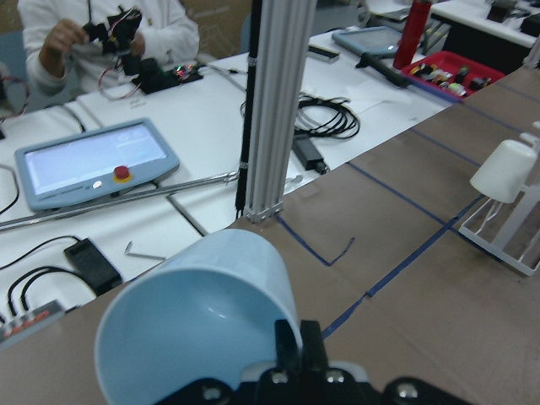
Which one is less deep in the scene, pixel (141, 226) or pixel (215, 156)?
pixel (141, 226)
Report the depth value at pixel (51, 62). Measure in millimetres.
about 1094 millimetres
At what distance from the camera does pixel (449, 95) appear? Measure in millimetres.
about 1216 millimetres
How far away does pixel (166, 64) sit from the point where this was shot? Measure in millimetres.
about 1349 millimetres
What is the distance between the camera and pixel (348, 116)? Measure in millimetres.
about 1115 millimetres
